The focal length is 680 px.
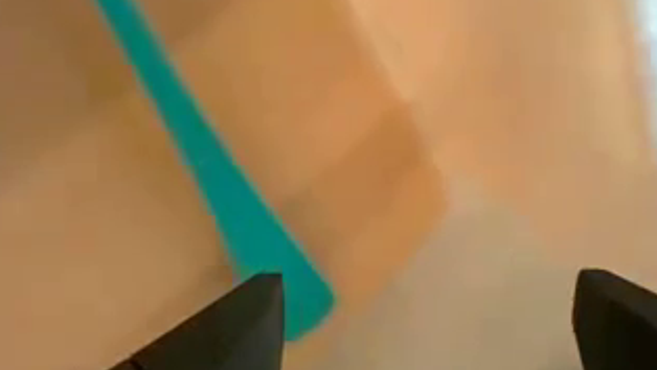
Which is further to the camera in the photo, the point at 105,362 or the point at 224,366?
the point at 105,362

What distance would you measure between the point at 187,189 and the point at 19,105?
36 millimetres

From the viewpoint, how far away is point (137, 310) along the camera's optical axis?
0.150 m

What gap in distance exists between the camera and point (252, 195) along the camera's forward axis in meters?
0.147

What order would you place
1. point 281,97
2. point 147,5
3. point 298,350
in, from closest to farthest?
point 147,5 < point 281,97 < point 298,350

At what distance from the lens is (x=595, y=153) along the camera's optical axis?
0.709 ft

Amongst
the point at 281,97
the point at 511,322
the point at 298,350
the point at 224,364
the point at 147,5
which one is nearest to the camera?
the point at 224,364

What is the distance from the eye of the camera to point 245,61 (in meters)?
0.136

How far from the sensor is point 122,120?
0.128m

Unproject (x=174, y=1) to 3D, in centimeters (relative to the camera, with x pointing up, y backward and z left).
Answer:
(3.3, -12.3, 2.7)

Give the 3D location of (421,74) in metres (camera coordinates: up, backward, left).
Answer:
(0.027, -0.162, -0.022)

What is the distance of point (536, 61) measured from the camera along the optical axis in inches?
7.09

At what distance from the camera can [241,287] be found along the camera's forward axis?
0.101m

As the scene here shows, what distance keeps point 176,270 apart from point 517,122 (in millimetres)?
101

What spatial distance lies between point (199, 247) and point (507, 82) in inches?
3.56

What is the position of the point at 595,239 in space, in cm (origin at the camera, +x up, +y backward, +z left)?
(-2.0, -24.2, -9.7)

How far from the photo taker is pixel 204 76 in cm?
13.2

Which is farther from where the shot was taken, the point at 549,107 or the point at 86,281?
the point at 549,107

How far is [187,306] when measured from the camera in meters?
0.156

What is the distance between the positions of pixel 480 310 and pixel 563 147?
0.198ft

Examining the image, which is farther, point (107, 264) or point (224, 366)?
point (107, 264)

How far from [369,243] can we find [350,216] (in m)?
0.012
